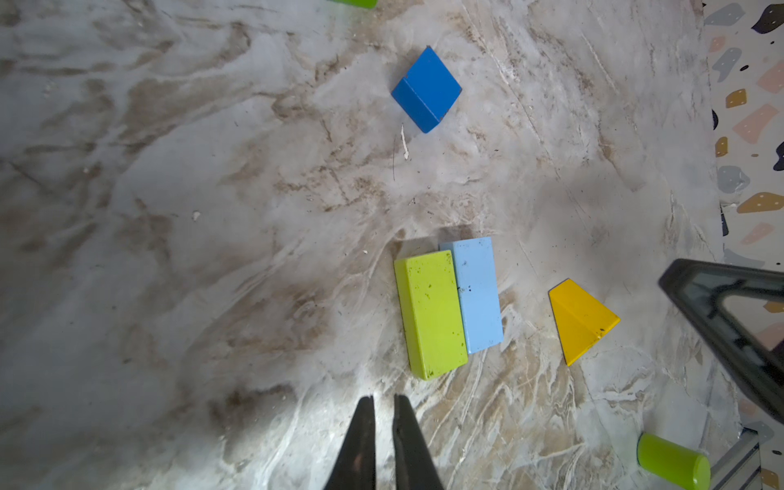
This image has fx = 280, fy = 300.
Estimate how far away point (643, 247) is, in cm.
27.5
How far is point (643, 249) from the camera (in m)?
0.28
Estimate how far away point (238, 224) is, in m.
0.12
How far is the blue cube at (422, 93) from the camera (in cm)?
15.7
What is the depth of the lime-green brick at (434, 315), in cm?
15.4
